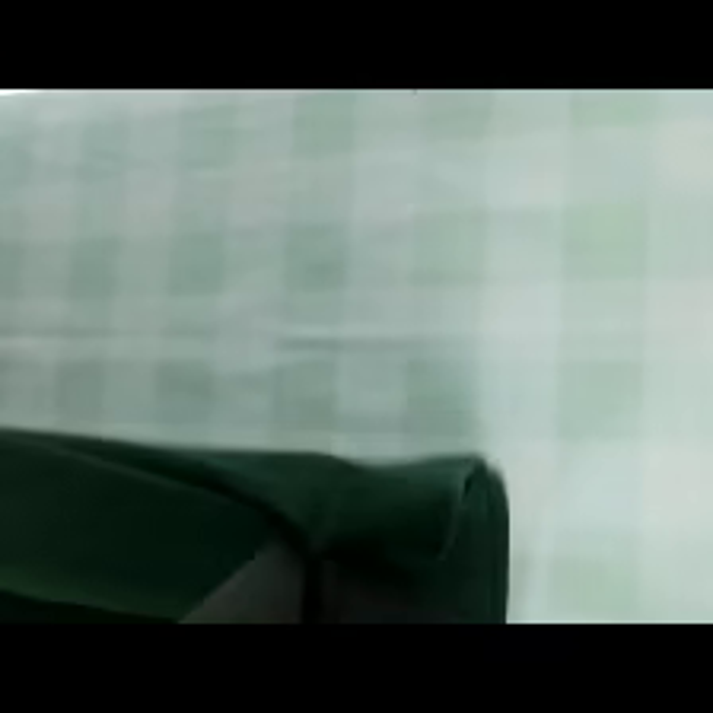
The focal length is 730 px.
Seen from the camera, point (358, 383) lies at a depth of 0.406 m.
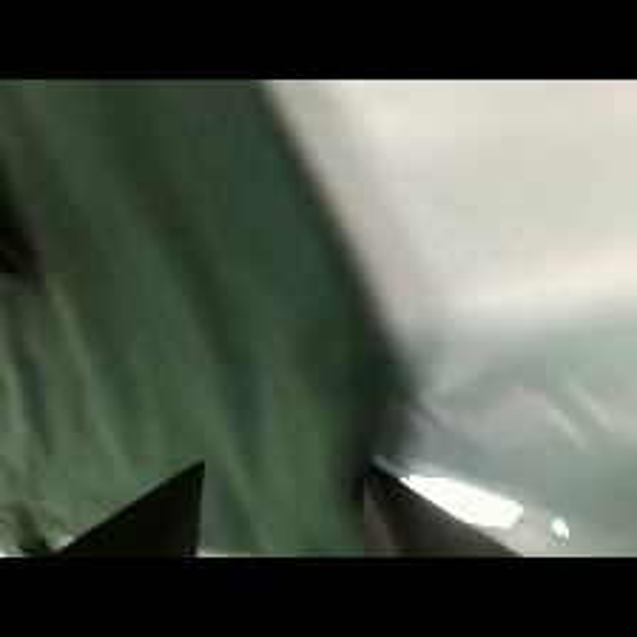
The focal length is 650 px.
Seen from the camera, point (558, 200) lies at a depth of 0.115 m.
